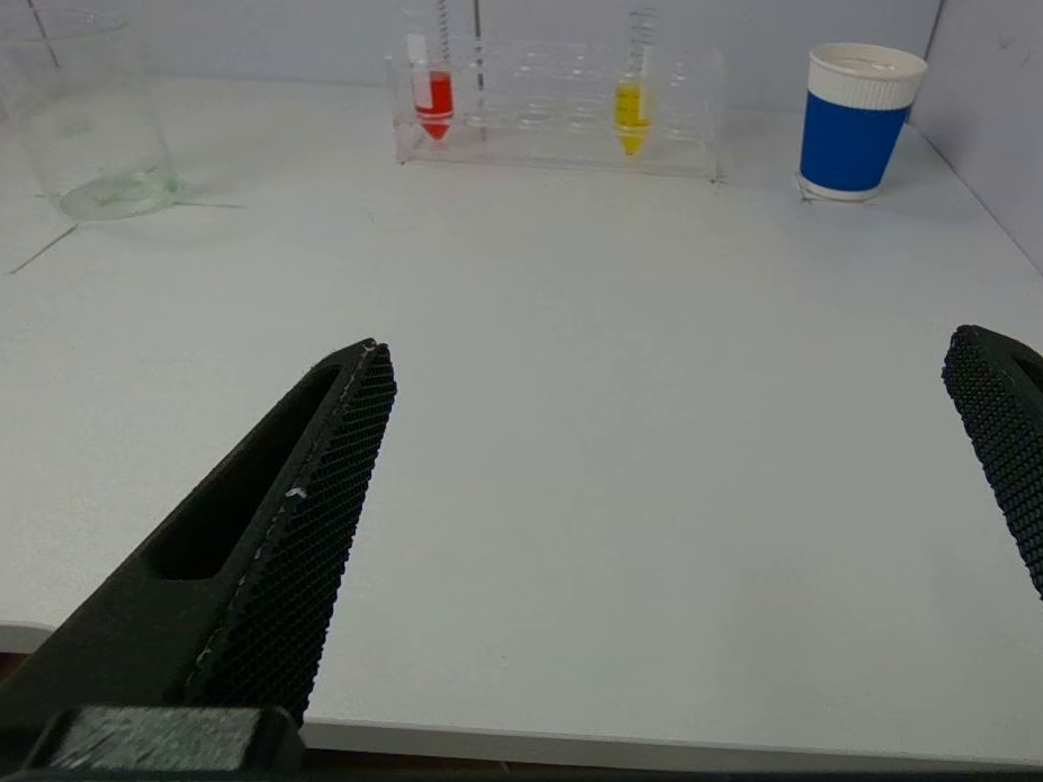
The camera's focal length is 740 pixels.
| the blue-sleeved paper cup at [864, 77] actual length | 0.11 m |
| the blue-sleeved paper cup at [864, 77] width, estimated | 0.06 m |
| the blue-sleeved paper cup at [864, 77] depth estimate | 0.46 m |
